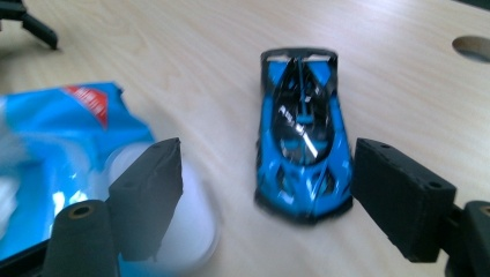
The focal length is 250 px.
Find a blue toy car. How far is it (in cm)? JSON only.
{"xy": [303, 152], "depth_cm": 17.1}
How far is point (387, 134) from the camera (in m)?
0.21
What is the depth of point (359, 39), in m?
0.28
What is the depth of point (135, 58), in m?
0.29
